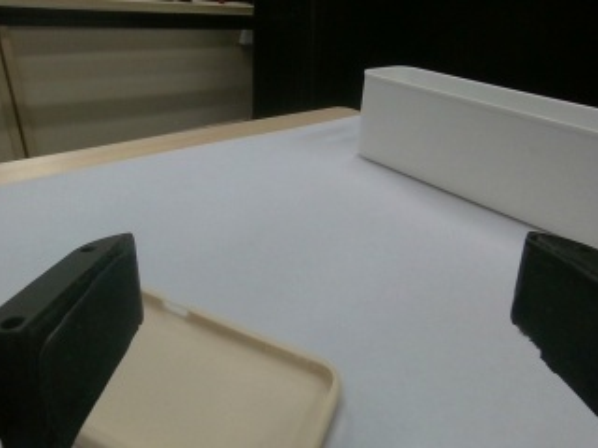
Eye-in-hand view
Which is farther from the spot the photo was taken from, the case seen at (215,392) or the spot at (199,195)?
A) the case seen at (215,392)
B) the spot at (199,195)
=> B)
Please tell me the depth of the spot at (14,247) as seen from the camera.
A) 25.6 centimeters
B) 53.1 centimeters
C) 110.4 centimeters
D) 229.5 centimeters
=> A)
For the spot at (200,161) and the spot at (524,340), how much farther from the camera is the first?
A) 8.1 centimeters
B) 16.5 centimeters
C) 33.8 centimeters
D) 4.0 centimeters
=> B)
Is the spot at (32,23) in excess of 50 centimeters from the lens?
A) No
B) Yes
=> B)
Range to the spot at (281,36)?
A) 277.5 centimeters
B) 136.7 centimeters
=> B)
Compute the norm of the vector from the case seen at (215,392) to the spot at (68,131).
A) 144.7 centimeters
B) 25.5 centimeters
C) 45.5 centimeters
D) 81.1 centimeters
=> A)
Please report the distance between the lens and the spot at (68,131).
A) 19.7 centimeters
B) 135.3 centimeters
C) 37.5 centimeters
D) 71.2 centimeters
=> B)
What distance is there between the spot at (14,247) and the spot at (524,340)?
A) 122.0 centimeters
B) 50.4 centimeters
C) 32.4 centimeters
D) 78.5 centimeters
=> C)
